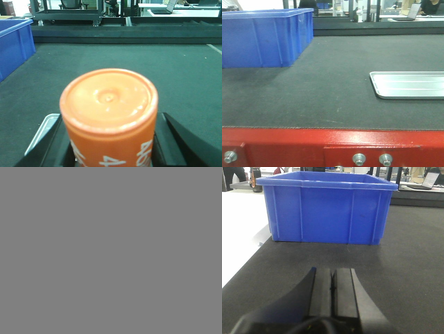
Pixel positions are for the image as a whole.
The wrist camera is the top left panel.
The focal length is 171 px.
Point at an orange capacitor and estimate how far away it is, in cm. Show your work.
Pixel: (109, 114)
Endpoints: (62, 117), (156, 117)
Size in pixels = 156 - 62 = 94 px
Physical size ~ 4.1 cm
Depth = focal length * physical size / size in pixels = 171 * 4.1 / 94 = 7.5 cm
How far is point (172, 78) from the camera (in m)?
0.676
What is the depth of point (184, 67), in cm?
75.3
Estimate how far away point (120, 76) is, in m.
0.090
